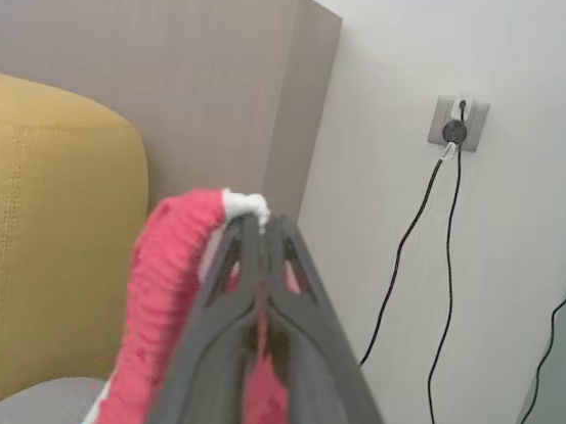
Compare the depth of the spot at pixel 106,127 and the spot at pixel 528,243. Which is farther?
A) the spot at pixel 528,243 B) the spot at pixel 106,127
A) the spot at pixel 528,243
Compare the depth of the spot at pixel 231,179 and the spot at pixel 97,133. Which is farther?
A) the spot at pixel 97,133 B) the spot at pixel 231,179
B) the spot at pixel 231,179
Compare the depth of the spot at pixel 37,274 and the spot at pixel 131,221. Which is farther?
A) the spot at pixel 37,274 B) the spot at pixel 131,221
B) the spot at pixel 131,221
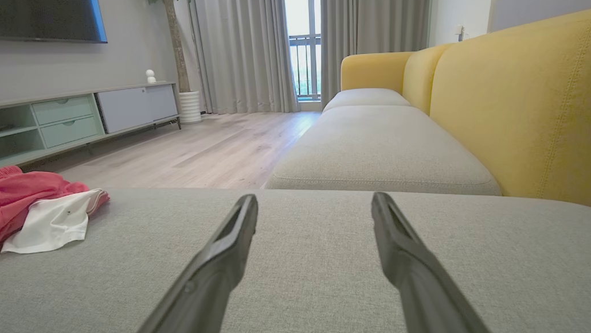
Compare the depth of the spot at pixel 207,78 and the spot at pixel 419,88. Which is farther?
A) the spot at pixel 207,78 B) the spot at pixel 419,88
A) the spot at pixel 207,78
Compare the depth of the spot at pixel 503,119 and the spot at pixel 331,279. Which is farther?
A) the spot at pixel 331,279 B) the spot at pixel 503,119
B) the spot at pixel 503,119
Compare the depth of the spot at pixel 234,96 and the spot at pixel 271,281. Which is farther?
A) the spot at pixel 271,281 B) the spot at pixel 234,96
B) the spot at pixel 234,96
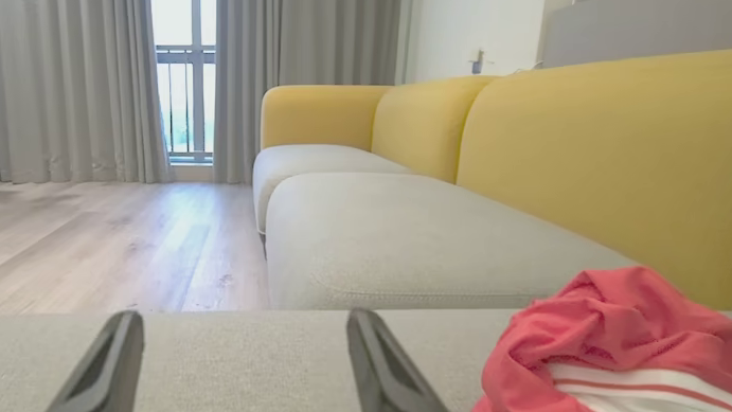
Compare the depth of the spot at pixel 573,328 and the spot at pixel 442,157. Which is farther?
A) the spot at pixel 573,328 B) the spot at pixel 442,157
B) the spot at pixel 442,157
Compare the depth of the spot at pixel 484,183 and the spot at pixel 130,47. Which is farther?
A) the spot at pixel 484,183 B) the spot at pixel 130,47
B) the spot at pixel 130,47
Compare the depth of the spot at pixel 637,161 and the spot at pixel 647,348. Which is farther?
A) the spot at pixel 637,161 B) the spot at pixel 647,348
A) the spot at pixel 637,161
